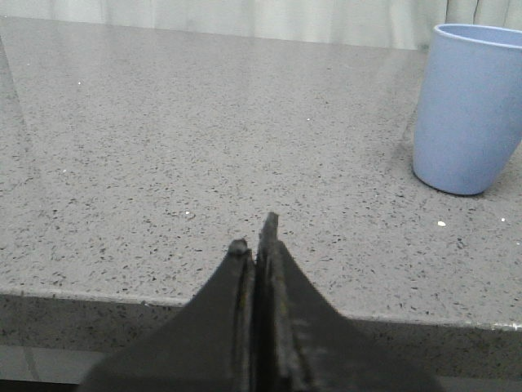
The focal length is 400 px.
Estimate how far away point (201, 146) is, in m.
0.33
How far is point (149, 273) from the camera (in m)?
0.20
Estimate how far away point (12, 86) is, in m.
0.42
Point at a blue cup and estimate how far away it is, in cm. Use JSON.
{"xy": [468, 126], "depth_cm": 25.5}
